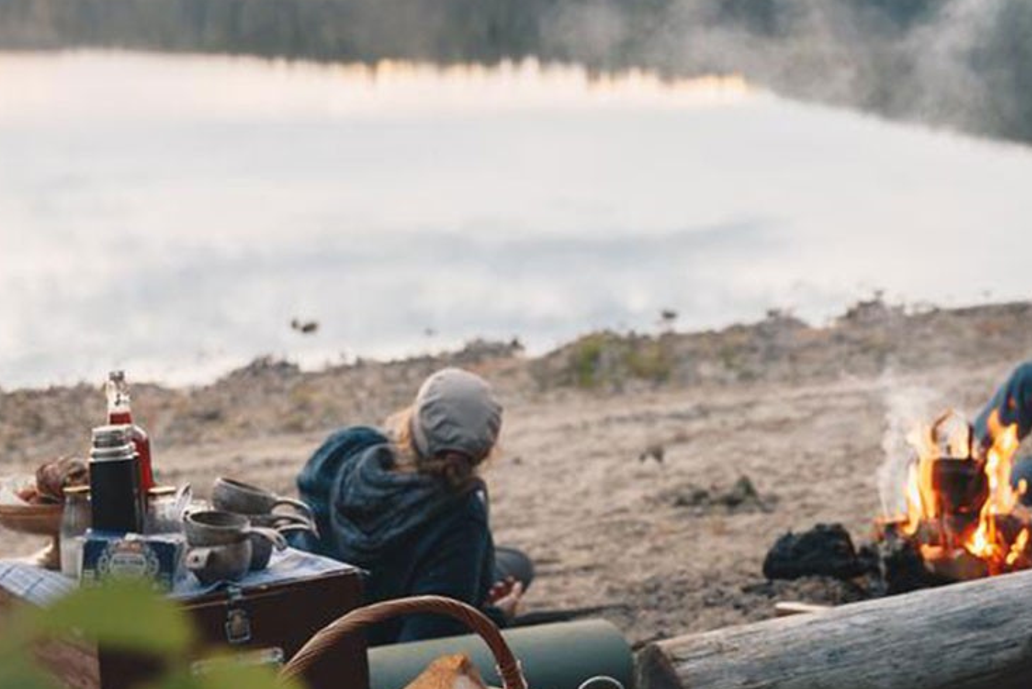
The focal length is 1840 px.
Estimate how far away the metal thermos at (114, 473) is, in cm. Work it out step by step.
Edge pixels: (112, 424), (117, 535)
Actual size parallel to the image plane: about 28.8 cm
Size in pixels = sqrt((117 - 112)^2 + (535 - 424)^2) = 111 px
Distance from the camera = focal length * actual size / size in pixels = 1840 * 28.8 / 111 = 477.4 cm
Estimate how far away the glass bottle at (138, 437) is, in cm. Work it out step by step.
Edge pixels: (108, 374), (152, 491)
Actual size parallel to the image plane: about 34.1 cm
Size in pixels = sqrt((152 - 108)^2 + (491 - 374)^2) = 125 px
Distance from the camera = focal length * actual size / size in pixels = 1840 * 34.1 / 125 = 502.0 cm
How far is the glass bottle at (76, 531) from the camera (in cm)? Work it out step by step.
Edge pixels: (81, 485), (69, 577)
Actual size parallel to the image plane: about 24.7 cm
Size in pixels = sqrt((81 - 69)^2 + (577 - 485)^2) = 93 px
Distance from the camera = focal length * actual size / size in pixels = 1840 * 24.7 / 93 = 488.7 cm
